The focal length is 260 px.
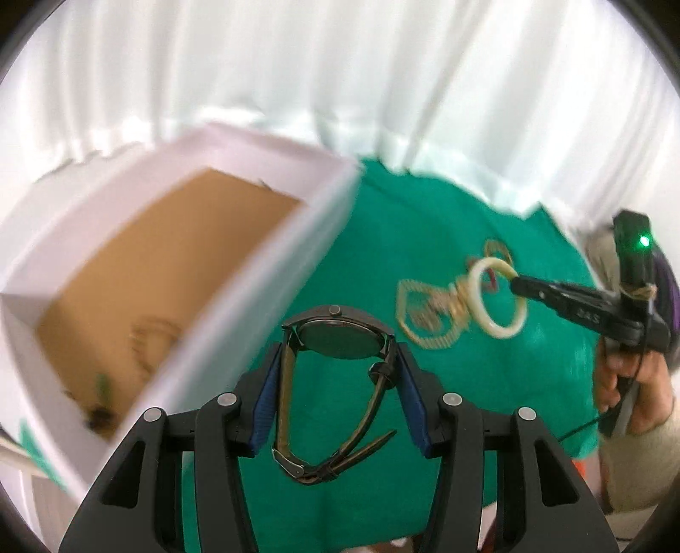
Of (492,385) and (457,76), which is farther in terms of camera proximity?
(457,76)

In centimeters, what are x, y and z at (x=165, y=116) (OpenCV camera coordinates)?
(-41.6, -39.6, 43.6)

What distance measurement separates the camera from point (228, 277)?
11.61 inches

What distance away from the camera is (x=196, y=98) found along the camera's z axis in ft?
1.439

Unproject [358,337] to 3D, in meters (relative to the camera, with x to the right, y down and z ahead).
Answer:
(0.009, 0.024, 0.112)

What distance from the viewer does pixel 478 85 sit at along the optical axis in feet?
1.406

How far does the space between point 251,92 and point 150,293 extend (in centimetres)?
49.5

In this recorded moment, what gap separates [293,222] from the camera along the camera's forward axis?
0.238 meters

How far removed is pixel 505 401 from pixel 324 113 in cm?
64.0

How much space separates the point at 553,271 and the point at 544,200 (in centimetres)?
42.4

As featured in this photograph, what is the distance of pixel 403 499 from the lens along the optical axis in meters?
0.177

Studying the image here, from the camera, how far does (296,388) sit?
235 millimetres

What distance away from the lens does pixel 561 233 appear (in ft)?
2.151

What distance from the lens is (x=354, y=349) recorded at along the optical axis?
11.8 cm

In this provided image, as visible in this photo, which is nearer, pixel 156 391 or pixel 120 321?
pixel 156 391

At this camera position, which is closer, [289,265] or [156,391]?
[156,391]

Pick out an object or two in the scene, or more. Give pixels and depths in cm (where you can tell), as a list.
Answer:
- green cloth [365,255]: 37.7 cm
- gold jewelry [429,314]: 33.0 cm
- white box [264,238]

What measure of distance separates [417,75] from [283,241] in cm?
50.8
